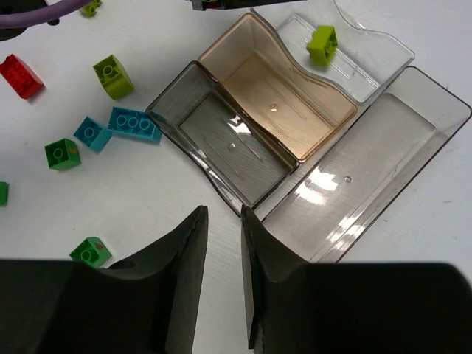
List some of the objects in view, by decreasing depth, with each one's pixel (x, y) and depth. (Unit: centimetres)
red toy block: [26, 83]; 39.0 cm
green toy block: [4, 186]; 39.0 cm
blue toy block: [91, 133]; 37.5 cm
green toy block: [63, 154]; 37.1 cm
green toy block: [113, 77]; 37.0 cm
blue toy block: [127, 122]; 36.5 cm
orange transparent plastic bin: [302, 111]; 35.4 cm
green toy block: [92, 251]; 34.8 cm
clear plastic bin: [365, 62]; 34.4 cm
lime green toy block: [323, 45]; 32.3 cm

